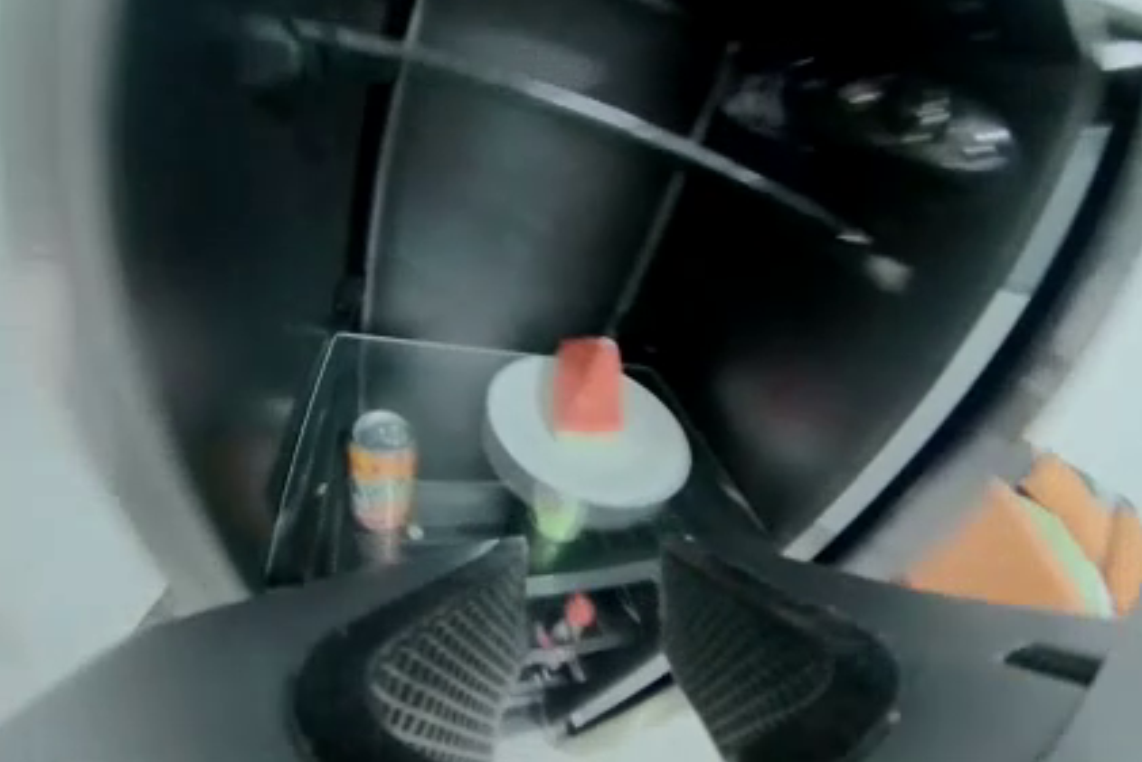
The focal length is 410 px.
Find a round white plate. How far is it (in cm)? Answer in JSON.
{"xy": [638, 456], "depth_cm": 27.0}
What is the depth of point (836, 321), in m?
0.245
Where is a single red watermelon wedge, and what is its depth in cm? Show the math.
Location: (587, 381)
Opposite edges: (587, 337), (587, 435)
Apparent size = 435 − 337 = 98 px
Real size ≈ 6.6 cm
Depth = focal length × real size ÷ apparent size = 410 × 6.6 ÷ 98 = 27.6 cm
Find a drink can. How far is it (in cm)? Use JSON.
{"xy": [381, 467], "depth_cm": 31.5}
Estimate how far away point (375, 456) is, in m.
0.312
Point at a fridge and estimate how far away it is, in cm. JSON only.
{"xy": [541, 221], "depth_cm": 37.7}
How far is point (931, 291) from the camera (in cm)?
19.1
